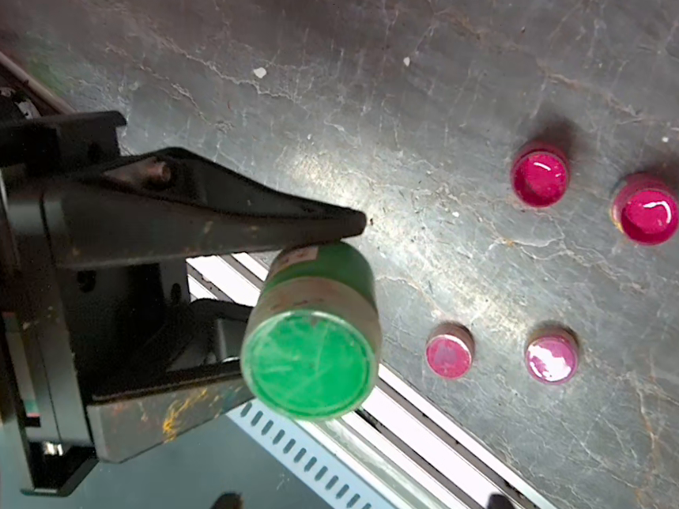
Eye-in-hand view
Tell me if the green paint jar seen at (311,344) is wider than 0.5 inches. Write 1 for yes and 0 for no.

1

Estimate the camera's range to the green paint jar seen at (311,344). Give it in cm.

Roughly 12.5 centimeters from the viewpoint.

